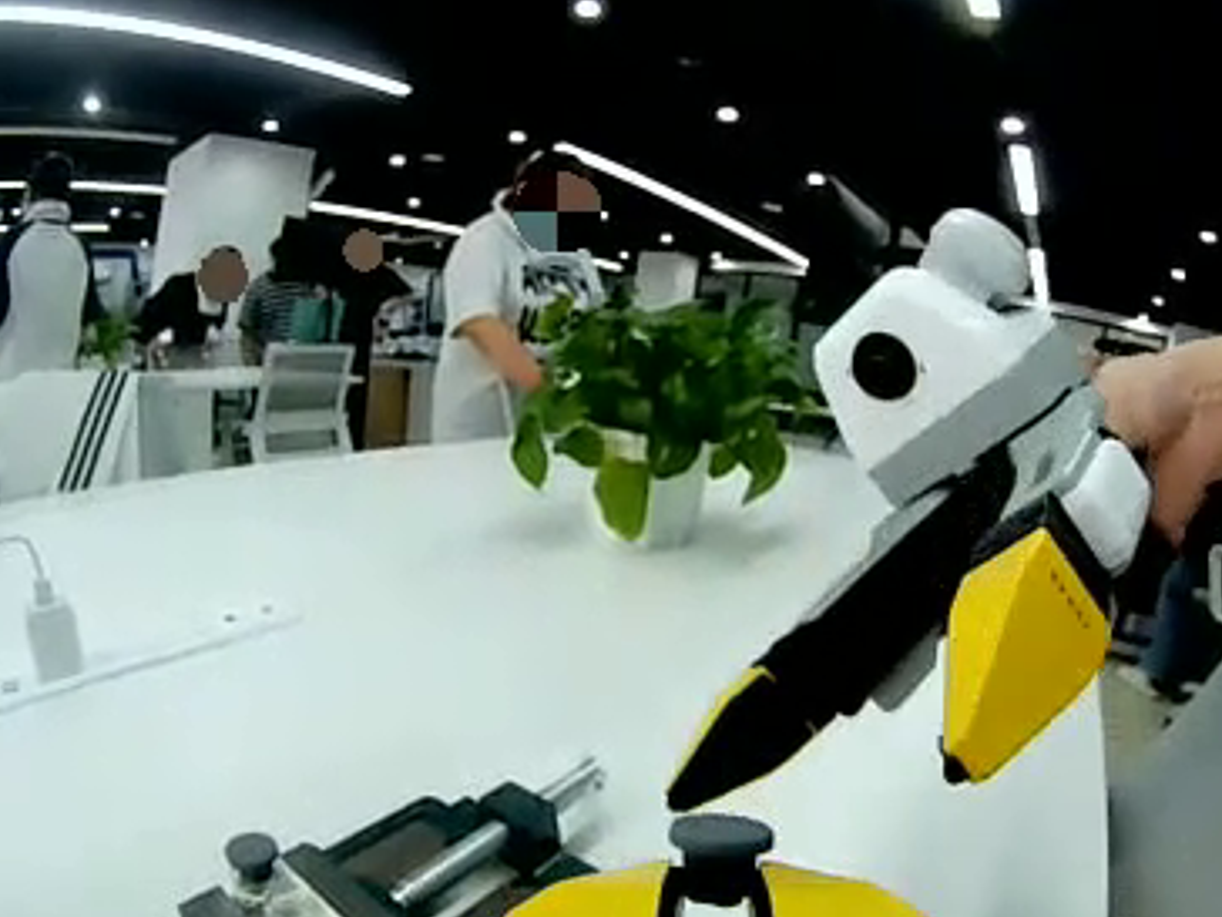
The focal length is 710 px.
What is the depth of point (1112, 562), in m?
0.14
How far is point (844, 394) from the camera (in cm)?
22.6
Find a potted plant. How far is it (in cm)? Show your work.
Location: (663, 401)
Endpoints: (659, 546), (663, 310)
Size in pixels = sqrt((663 - 659)**2 + (546 - 310)**2) = 236 px
Actual size ~ 25.8 cm
Depth = focal length * actual size / size in pixels = 710 * 25.8 / 236 = 77.6 cm
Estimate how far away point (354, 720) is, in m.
0.38
